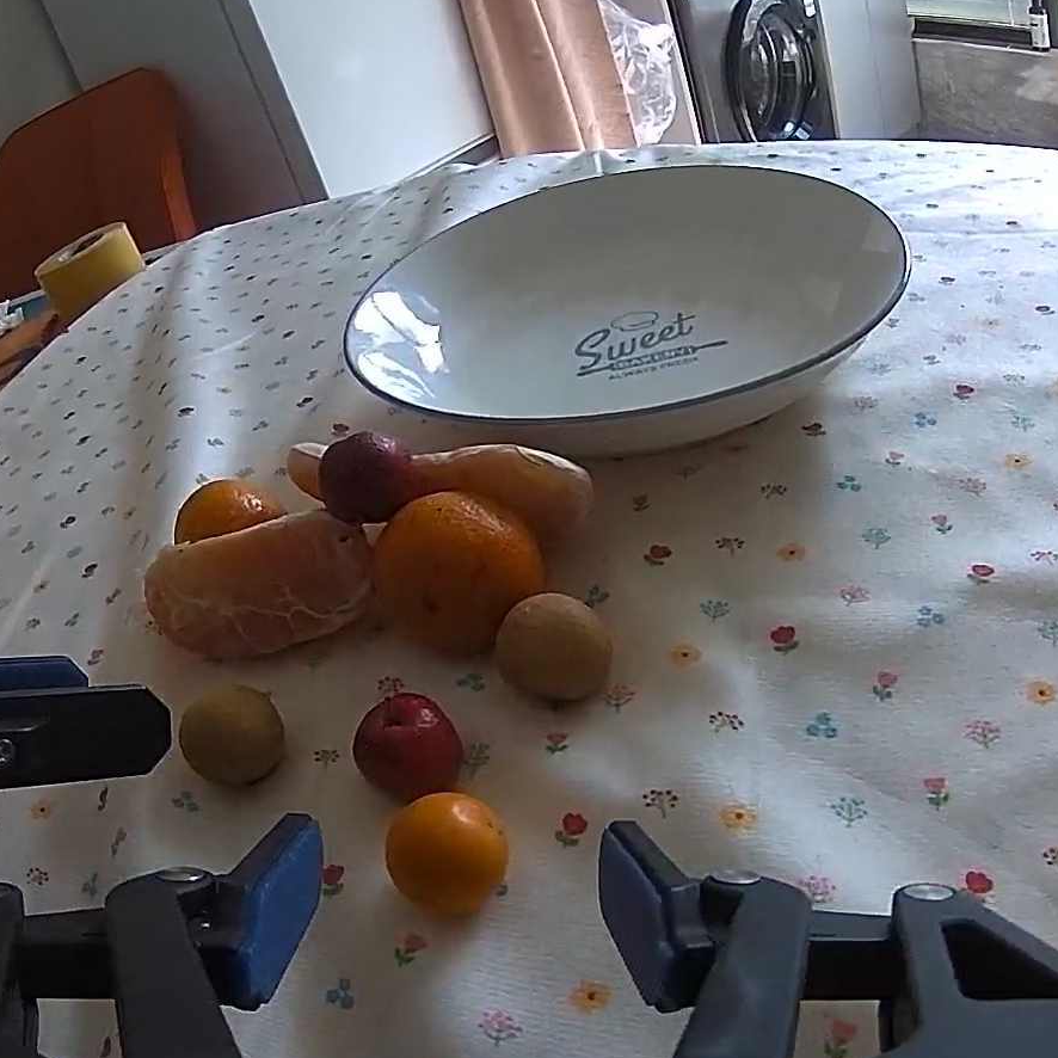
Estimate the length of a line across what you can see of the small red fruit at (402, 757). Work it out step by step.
Actual span ≈ 2.3 cm
Edges: (375, 785), (445, 715)
Span in pixels = sqrt((445 - 375)^2 + (785 - 715)^2) = 99 px
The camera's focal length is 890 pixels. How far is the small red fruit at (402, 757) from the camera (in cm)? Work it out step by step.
Depth = focal length * actual span / span in pixels = 890 * 2.3 / 99 = 20.7 cm
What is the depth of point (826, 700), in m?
0.19
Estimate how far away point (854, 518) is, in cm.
23.1
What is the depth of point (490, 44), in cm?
109.4
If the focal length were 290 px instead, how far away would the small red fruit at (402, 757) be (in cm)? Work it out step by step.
Depth = focal length * actual span / span in pixels = 290 * 2.3 / 99 = 6.7 cm
